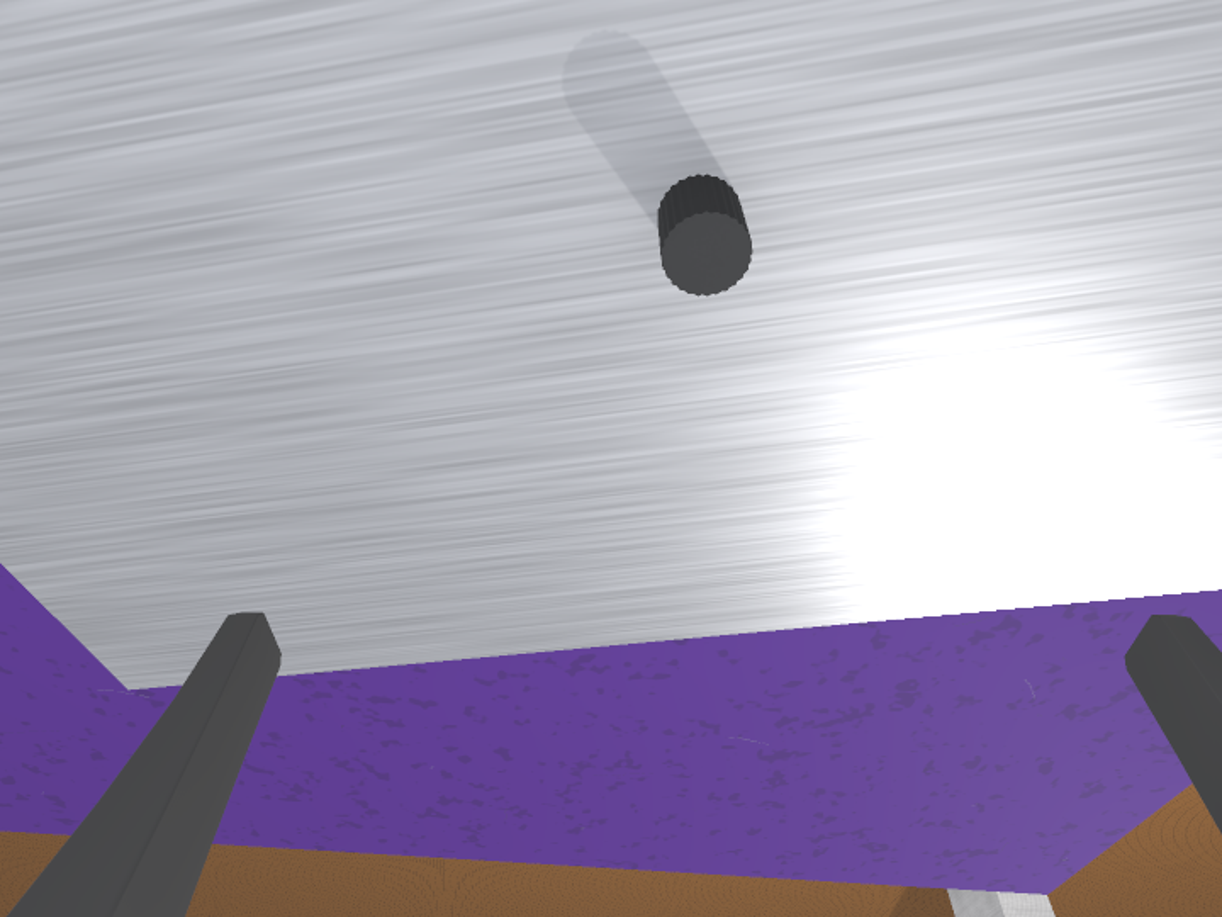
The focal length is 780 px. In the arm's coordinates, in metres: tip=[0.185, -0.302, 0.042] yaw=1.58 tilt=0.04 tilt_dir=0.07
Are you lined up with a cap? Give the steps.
Cap: at (703, 236)
Where the gripper would land: (663, 242)
Gap right in the image ~ 0.007 m
Gap up in the image ~ 0.010 m
Image right, in the arm's axes = (cos(yaw), sin(yaw)) = (cos(1.58), sin(1.58)) = (-0.009, 1.000)
Image up, in the arm's axes = (-sin(yaw), cos(yaw)) = (-1.000, -0.009)
Move = gap right * image right + gap up * image up = 0.007 * (-0.009, 1.000) + 0.010 * (-1.000, -0.009) = (-0.010, 0.007) m
New position = tip + move = (0.185, -0.302) + (-0.010, 0.007) = (0.175, -0.295) m
Length of the move = sqrt((-0.010)**2 + 0.007**2) = 0.012 m
Lined up (within 0.02 m)? 0.012 < 0.02, so yes
